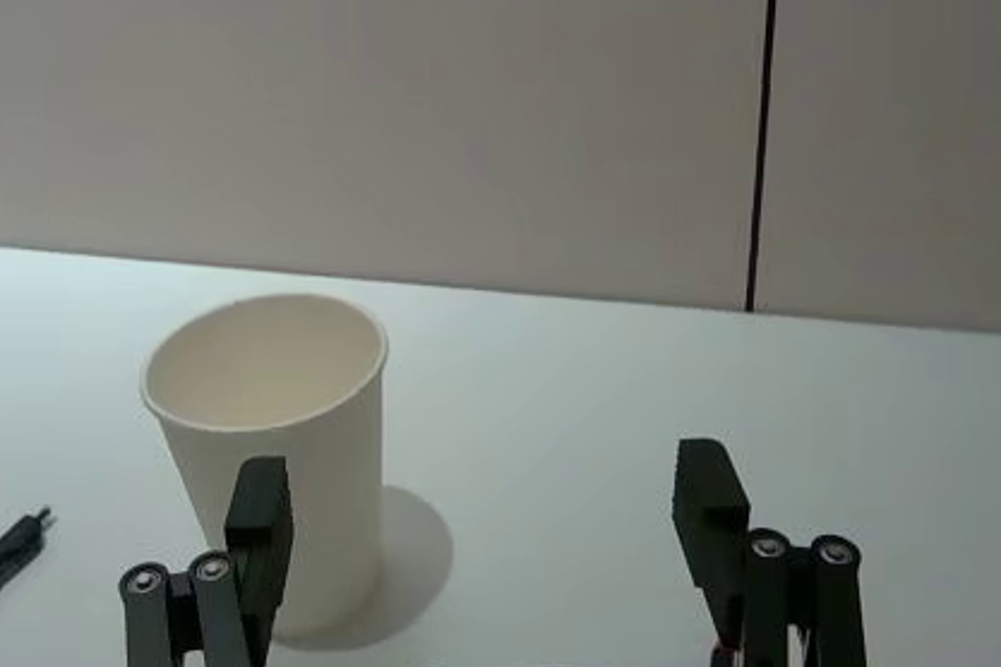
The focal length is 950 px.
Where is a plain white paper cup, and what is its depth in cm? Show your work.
Pixel: (274, 373)
Edges: (235, 303), (367, 594)
Apparent span = sqrt((367 - 235)^2 + (594 - 303)^2) = 320 px
Physical span: about 12.7 cm
Distance = focal length * physical span / apparent span = 950 * 12.7 / 320 = 37.7 cm
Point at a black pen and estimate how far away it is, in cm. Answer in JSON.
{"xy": [18, 545], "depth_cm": 40.8}
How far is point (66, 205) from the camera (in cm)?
66.1
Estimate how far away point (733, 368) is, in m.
0.507
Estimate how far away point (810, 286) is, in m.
0.535
